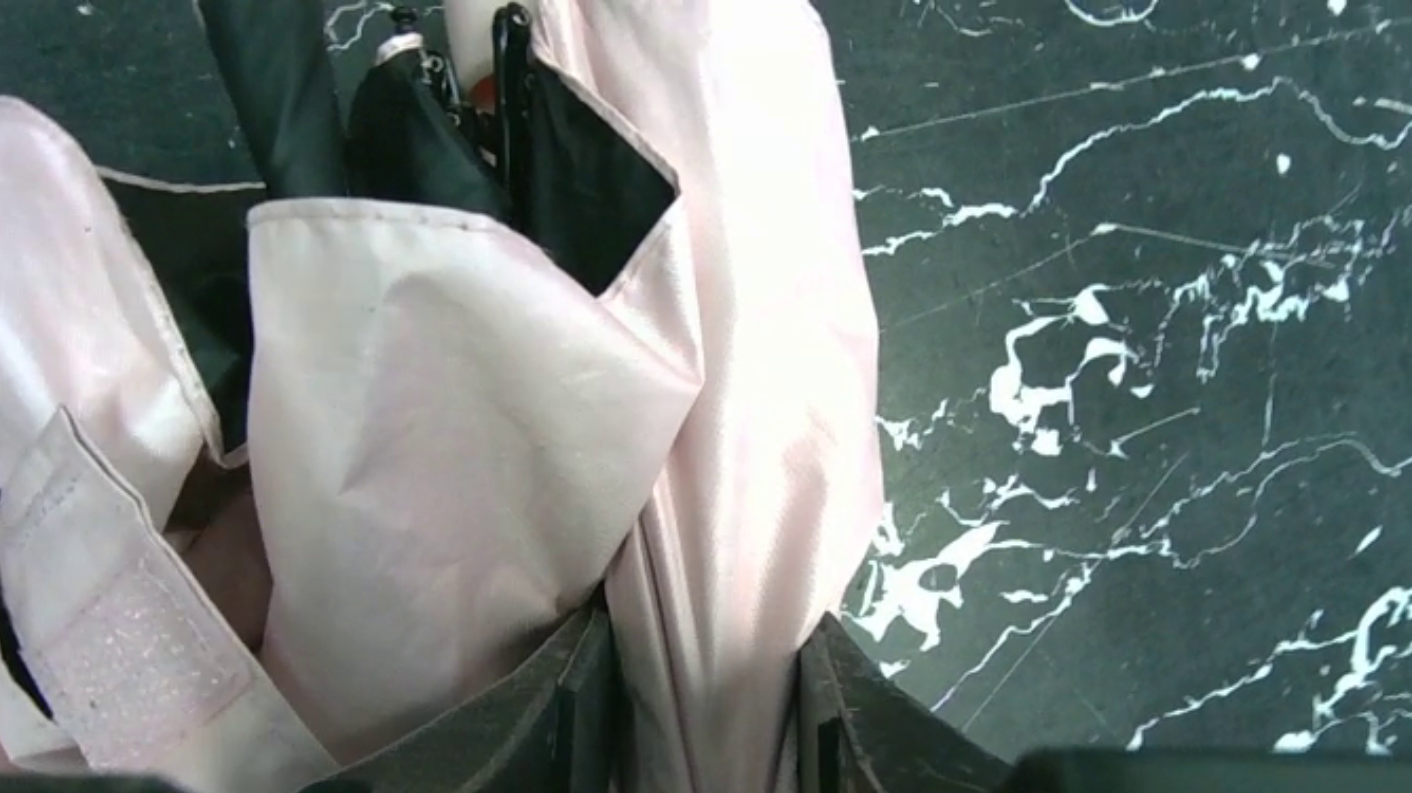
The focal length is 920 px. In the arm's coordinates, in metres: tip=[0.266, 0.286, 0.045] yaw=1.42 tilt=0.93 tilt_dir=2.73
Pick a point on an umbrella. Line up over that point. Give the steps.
Umbrella: at (478, 390)
Where the gripper would land: (703, 625)
Offset right in the image ≈ -0.037 m
Offset up in the image ≈ 0.032 m
Image right, in the arm's axes = (cos(yaw), sin(yaw)) = (cos(1.42), sin(1.42)) = (0.150, 0.989)
Image up, in the arm's axes = (-sin(yaw), cos(yaw)) = (-0.989, 0.150)
Move = offset right × image right + offset up × image up = -0.037 × (0.150, 0.989) + 0.032 × (-0.989, 0.150) = (-0.037, -0.032) m
Goal = tip + move = (0.266, 0.286) + (-0.037, -0.032) = (0.229, 0.254) m
Distance to move = √((-0.037)² + (-0.032)²) = 0.049 m
Lined up before the move (within 0.02 m)? 0.049 ≥ 0.02, so no
